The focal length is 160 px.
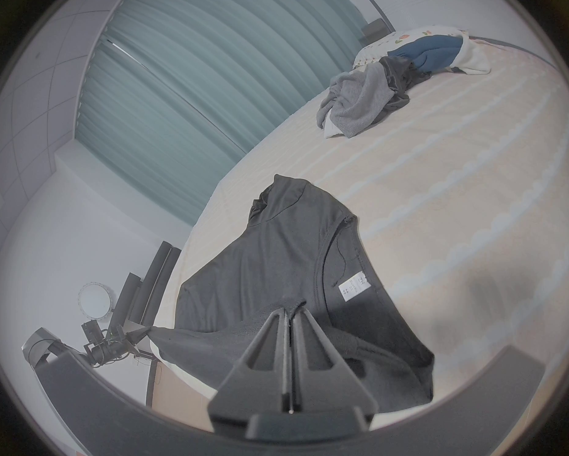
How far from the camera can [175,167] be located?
5.315 ft

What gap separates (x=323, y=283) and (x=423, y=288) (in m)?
0.107

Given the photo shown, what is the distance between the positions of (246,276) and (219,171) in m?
1.720

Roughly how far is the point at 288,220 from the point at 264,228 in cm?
6.8

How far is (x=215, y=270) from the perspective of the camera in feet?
1.294

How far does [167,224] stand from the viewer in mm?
2064

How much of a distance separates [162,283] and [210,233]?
6.020 feet

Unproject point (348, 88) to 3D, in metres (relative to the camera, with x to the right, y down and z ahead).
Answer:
(0.143, -0.310, 0.266)

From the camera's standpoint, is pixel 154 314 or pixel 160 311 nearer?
pixel 160 311

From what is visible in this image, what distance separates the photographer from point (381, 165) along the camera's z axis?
8.29 inches

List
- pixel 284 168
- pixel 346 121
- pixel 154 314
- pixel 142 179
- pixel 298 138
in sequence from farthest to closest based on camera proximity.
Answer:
pixel 142 179, pixel 154 314, pixel 298 138, pixel 284 168, pixel 346 121

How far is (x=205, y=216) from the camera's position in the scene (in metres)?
0.947

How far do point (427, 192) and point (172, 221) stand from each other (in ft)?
9.090

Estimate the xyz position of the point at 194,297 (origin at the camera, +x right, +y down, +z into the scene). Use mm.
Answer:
(-263, 202, 401)

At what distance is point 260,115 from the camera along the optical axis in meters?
1.259

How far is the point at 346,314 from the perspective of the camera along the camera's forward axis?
13.6 centimetres

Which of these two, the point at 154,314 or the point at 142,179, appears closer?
the point at 154,314

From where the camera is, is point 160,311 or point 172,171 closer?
point 160,311

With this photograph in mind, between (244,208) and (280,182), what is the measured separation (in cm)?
17.6

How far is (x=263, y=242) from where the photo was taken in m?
0.309

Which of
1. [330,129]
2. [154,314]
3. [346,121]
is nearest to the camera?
[346,121]

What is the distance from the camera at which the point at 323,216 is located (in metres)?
0.227

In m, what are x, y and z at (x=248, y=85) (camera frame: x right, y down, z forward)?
(-0.318, -1.228, 1.062)
